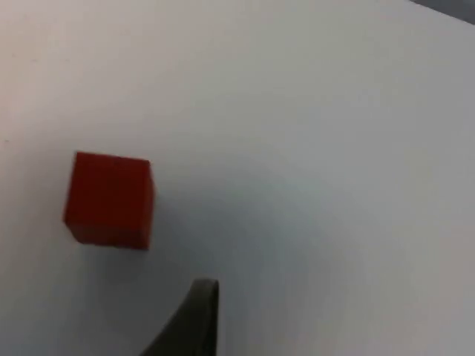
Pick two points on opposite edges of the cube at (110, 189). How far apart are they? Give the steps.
Actual size ≈ 6.4 cm
Endpoints: (105, 245), (114, 155)
Size in pixels = √((114 − 105)² + (245 − 155)²) = 90 px
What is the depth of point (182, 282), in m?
0.33
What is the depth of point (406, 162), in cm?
39.4
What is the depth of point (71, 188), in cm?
29.2
